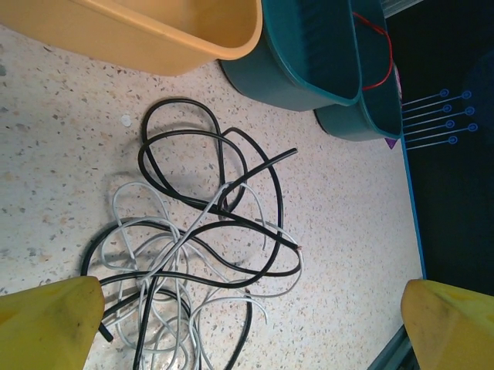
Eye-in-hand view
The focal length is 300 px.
> If you covered the right half of this photo with your hand, would most of the orange-yellow plastic tub at 167,38 still be visible?
yes
> In a 1x2 grid whose cells are indexed by increasing x, which cell contains the orange-yellow plastic tub at 167,38, column 0 or column 1?
column 0
